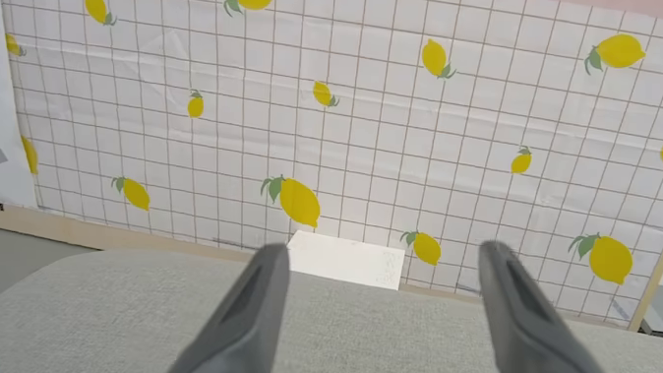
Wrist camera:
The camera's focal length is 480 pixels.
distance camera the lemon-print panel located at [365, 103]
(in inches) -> The depth is 33.0in.
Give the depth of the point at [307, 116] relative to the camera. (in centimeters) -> The point at [307, 116] sits about 86.9cm away.
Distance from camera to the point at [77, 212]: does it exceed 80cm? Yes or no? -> Yes
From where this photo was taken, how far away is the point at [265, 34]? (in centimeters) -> Maybe 83.1cm.
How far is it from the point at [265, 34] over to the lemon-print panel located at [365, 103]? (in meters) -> 0.202m or so.
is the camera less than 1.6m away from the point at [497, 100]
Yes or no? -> Yes
